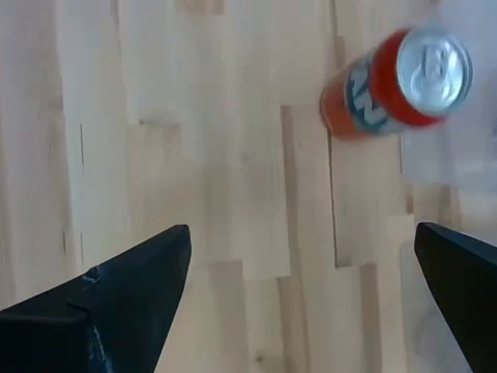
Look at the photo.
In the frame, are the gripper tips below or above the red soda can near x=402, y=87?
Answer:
below
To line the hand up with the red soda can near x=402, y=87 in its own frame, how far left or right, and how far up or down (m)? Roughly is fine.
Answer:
right: 0.06 m, then up: 0.04 m
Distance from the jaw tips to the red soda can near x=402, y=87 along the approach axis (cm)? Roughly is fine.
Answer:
11 cm
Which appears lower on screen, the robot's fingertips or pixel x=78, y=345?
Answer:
pixel x=78, y=345
